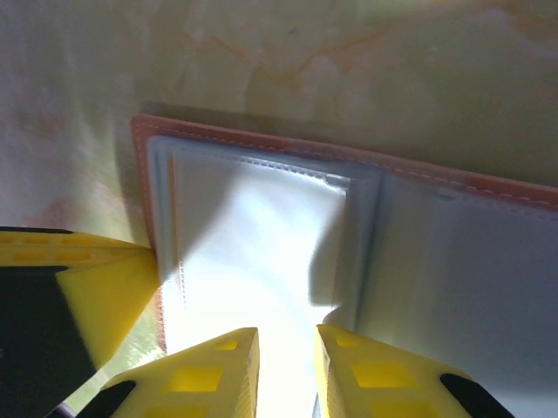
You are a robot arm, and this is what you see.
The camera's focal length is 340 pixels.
**Question:** Guess how far pixel (x=481, y=104) is from the lens. Answer in cm. Roughly is fine. Just the number.
**Answer:** 7

**Question:** Let me know the depth of pixel (x=75, y=220). Answer in cm. Roughly is fine. Just the number.
**Answer:** 16

**Question:** Depth of pixel (x=124, y=76) from the viewer (cm)? Roughly is fine. Just the number.
**Answer:** 12

**Question:** Depth comparison between pixel (x=239, y=43) and pixel (x=496, y=148): which is farther?
**Answer:** pixel (x=239, y=43)

**Question:** What is the distance between the camera and pixel (x=363, y=328) (cm)? Roughly is fine. Just the number.
**Answer:** 9

**Question:** Roughly how far is pixel (x=496, y=148) from pixel (x=481, y=104) in the actual scene (cm)? Roughly is fine. Just the number.
**Answer:** 1

**Question:** I need the actual distance from pixel (x=508, y=399) to pixel (x=363, y=328), not the on-screen one. Answer in cm. Roughly is fine. Just the number.
**Answer:** 4

